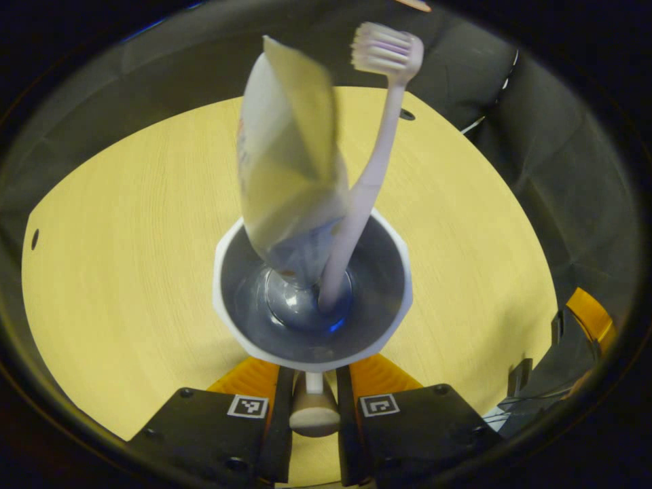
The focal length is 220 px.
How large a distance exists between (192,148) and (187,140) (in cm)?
3.3

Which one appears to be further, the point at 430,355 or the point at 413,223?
the point at 413,223

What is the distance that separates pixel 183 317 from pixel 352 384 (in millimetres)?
177

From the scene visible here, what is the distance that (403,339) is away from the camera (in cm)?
19.3

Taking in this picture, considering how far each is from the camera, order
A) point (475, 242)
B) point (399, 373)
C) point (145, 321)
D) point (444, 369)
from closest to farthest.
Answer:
point (399, 373) < point (145, 321) < point (444, 369) < point (475, 242)

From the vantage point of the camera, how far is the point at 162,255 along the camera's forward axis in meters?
0.187

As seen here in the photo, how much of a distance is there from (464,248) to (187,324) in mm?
341

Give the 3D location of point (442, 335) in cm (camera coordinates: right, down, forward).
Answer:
(13.5, 11.7, 19.9)

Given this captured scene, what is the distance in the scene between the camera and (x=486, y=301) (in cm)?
22.1

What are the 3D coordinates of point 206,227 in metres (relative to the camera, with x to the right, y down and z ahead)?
(-0.129, -0.021, 0.207)

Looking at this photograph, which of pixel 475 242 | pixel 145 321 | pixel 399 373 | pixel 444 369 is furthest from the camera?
pixel 475 242

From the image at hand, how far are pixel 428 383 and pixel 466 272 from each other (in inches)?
6.36

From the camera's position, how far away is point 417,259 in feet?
0.753

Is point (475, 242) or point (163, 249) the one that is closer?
point (163, 249)

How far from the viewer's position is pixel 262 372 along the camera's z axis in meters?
0.093

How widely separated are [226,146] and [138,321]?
0.938 ft

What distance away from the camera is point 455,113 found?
0.459 metres

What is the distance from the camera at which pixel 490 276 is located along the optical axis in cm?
23.6

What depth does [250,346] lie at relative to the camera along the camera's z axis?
8.2 centimetres

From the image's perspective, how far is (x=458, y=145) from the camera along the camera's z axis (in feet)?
1.134

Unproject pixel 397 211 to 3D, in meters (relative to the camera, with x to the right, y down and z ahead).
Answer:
(0.088, -0.046, 0.250)

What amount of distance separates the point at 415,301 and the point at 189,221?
270mm

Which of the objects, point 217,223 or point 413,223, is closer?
point 217,223
